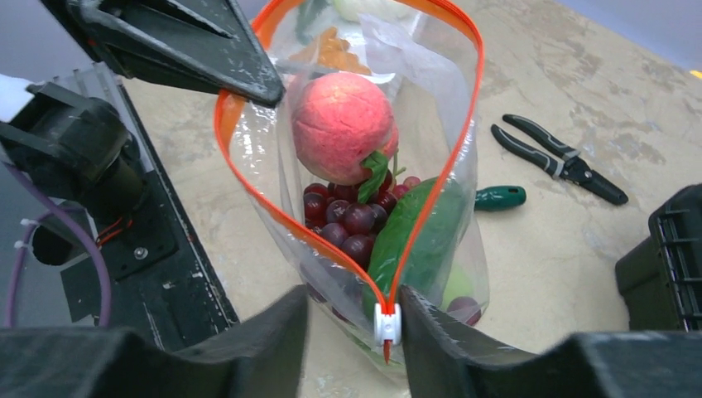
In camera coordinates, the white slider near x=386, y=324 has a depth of 0.129 metres.
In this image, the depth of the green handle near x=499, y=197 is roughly 0.396 metres.
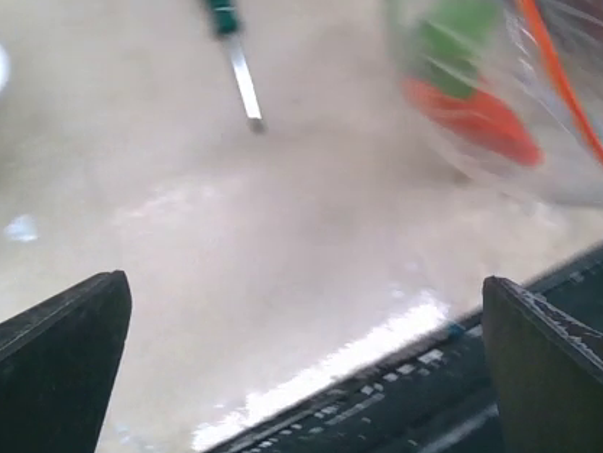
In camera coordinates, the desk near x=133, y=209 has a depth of 0.427 metres.
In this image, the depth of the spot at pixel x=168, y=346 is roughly 0.428 metres.
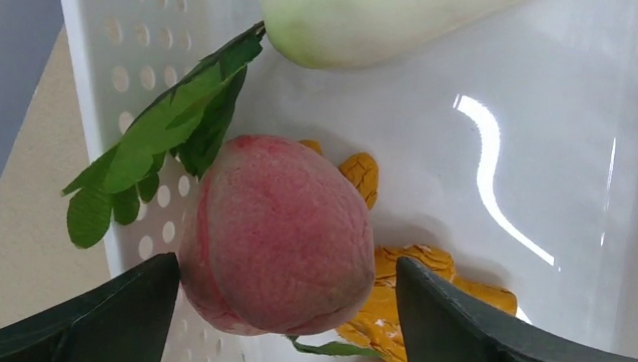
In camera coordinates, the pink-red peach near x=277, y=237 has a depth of 0.129 metres.
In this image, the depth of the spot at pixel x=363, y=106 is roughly 0.195 metres.
